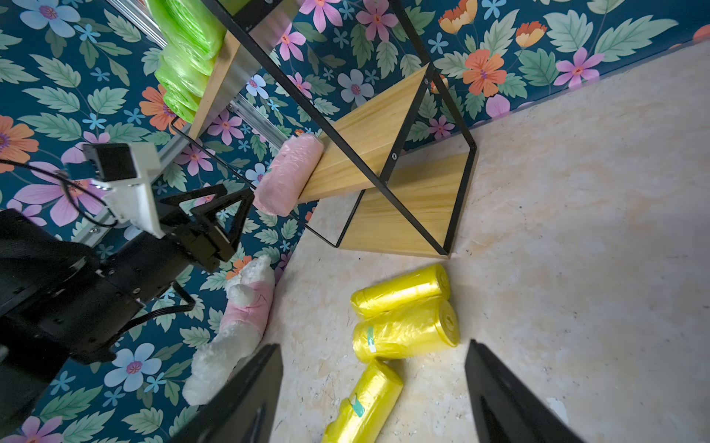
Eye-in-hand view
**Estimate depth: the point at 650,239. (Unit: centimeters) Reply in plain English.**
The camera depth at the point at 650,239 is 23.3cm.

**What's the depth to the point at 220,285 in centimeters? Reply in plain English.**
The estimated depth of the point at 220,285 from the camera is 66.9cm.

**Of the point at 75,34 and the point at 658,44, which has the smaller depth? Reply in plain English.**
Looking at the point at 75,34 and the point at 658,44, what sits nearer the lens is the point at 658,44.

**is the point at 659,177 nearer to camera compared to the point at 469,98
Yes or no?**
yes

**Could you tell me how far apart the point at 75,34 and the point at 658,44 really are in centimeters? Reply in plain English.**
The segment joining the point at 75,34 and the point at 658,44 has a length of 104.1cm.

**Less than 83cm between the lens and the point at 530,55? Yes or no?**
yes

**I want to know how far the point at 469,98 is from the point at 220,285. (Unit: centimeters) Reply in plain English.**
The point at 469,98 and the point at 220,285 are 73.9cm apart.

